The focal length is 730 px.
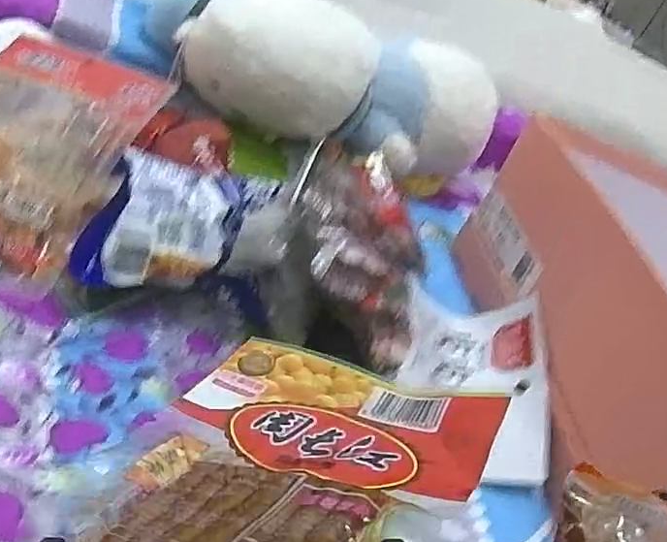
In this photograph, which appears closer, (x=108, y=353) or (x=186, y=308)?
(x=108, y=353)

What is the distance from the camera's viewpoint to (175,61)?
1.606ft

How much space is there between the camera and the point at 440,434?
0.566ft

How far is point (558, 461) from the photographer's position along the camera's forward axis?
33.6 centimetres

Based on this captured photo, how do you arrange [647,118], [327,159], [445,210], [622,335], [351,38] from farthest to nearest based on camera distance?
[647,118]
[445,210]
[351,38]
[327,159]
[622,335]

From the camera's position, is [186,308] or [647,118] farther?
[647,118]

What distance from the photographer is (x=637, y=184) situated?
47.7 centimetres

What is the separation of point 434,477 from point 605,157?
0.364 meters

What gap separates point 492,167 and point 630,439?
0.359 metres

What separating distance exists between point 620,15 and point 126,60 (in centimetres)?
207.7

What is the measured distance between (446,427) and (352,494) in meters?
0.034

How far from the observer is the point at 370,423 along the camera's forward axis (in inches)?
6.91

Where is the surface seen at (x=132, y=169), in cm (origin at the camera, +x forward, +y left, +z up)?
(33.5, 9.4, 5.0)

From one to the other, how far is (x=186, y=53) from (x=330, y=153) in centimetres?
16.3

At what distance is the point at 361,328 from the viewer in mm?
318

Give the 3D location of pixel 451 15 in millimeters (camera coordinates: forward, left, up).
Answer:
(839, -148, 311)

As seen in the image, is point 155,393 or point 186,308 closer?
point 155,393

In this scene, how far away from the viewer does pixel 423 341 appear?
0.384 m

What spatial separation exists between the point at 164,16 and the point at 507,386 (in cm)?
34.6

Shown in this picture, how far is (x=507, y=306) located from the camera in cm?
40.9

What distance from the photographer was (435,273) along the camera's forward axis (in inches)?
17.80

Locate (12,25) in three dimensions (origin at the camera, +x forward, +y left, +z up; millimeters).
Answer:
(415, 198, 164)

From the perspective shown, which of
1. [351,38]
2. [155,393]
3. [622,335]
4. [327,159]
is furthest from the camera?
[351,38]
